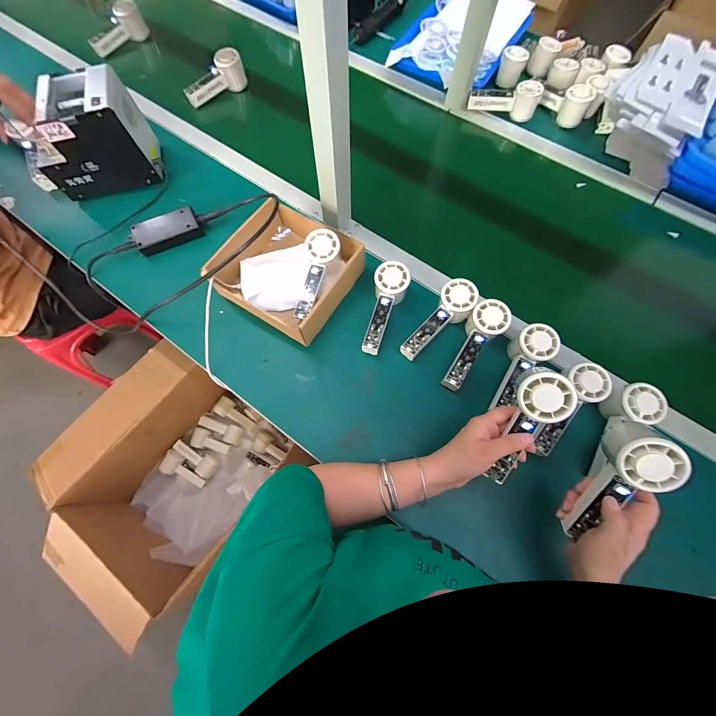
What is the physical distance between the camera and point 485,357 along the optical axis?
0.51 meters

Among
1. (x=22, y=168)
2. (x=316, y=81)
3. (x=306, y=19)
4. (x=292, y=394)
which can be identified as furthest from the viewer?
(x=22, y=168)

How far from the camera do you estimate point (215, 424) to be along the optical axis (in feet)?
3.33

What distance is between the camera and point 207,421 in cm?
101.3

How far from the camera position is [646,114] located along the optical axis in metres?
0.58

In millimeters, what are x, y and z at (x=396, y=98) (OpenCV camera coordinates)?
(98, -657, 783)

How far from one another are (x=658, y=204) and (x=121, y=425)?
1300mm

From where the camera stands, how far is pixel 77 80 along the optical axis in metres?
0.54

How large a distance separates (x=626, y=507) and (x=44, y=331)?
1222mm

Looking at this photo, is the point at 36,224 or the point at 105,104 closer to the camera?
the point at 105,104

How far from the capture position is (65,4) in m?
1.01

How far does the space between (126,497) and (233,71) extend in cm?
114.3

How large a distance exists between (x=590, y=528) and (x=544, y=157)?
2.592ft

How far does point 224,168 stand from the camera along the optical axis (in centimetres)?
67.4

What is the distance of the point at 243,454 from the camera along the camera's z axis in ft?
3.25

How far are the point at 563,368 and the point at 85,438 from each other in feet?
3.51

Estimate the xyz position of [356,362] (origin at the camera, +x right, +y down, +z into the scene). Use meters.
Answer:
(-0.002, 0.007, 0.504)

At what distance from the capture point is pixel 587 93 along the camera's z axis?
2.081 feet

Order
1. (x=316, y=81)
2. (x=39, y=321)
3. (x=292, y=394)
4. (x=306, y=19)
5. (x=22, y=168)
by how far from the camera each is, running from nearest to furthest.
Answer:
(x=306, y=19)
(x=316, y=81)
(x=292, y=394)
(x=22, y=168)
(x=39, y=321)

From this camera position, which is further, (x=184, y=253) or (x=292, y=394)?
(x=184, y=253)

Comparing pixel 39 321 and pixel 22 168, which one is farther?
pixel 39 321

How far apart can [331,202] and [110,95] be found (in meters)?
0.41

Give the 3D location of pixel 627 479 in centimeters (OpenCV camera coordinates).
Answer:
(28.2, 12.7, 32.3)
